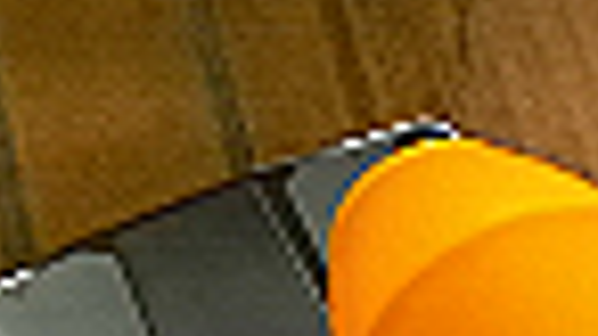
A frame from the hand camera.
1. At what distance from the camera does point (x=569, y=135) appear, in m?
approx. 1.28 meters
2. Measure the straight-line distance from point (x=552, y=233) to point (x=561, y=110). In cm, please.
approx. 119 centimeters
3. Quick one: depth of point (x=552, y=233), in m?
approx. 0.17 meters
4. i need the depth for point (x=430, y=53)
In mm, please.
approx. 1210 millimeters
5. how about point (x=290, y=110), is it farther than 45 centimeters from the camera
yes
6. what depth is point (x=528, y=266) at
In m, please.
approx. 0.16 meters
